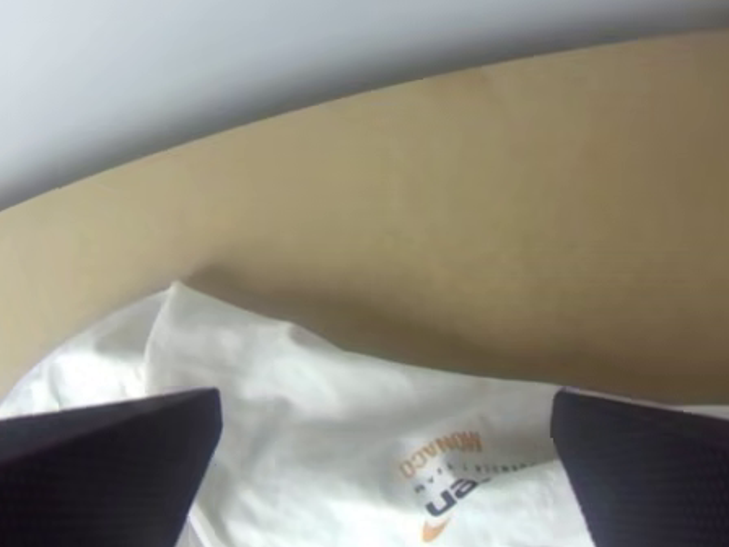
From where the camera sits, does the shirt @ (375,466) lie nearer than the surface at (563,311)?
Yes.
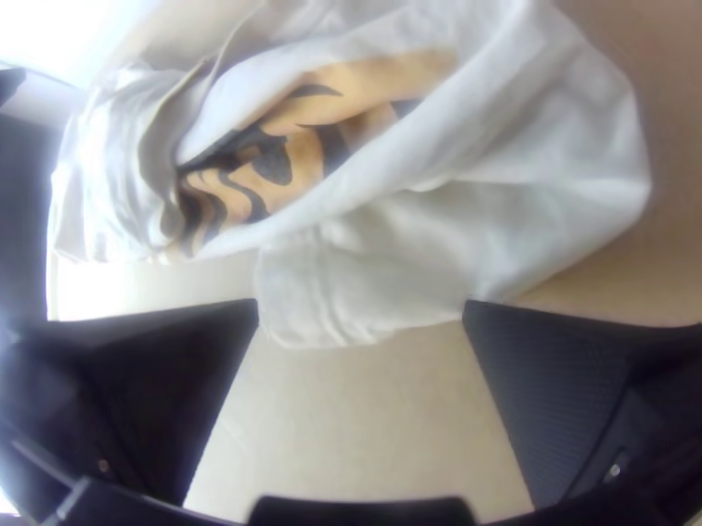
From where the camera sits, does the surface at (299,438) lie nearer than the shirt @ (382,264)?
No.
